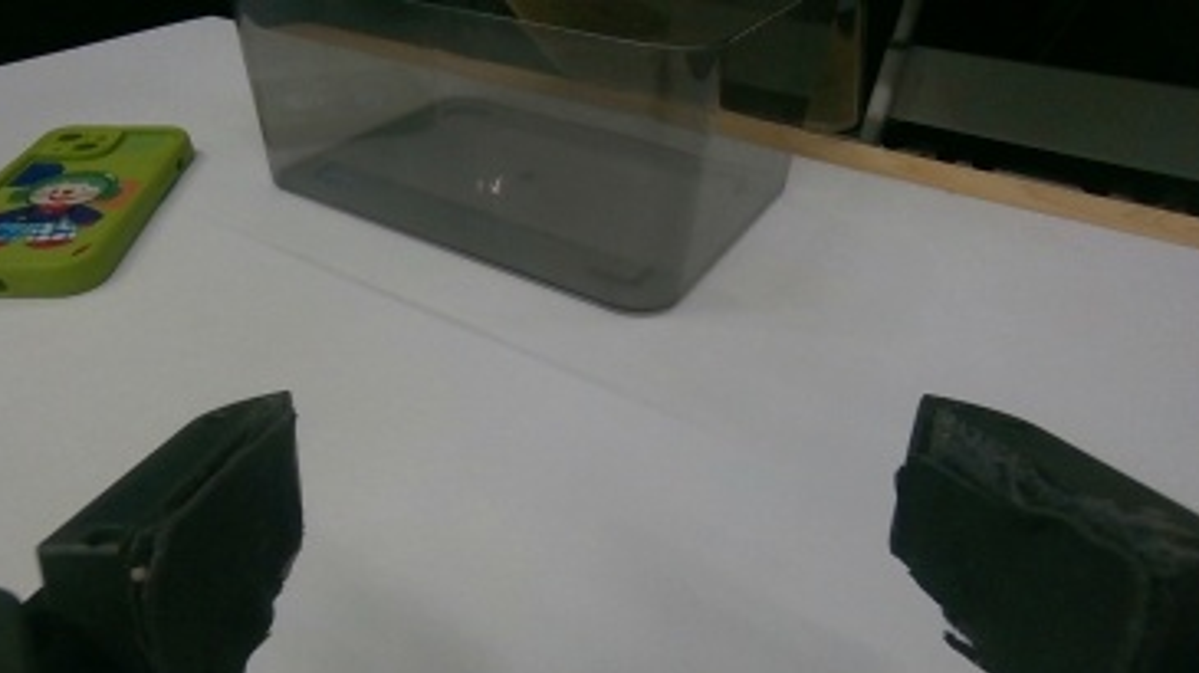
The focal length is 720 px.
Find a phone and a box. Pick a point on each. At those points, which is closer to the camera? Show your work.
Phone: at (34, 238), depth ~ 29.7 cm
Box: at (494, 123), depth ~ 26.1 cm
Depths: 26.1 < 29.7
Closer to the camera: box
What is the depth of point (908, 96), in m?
1.482
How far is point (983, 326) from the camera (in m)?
0.276
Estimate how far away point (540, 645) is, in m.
0.173
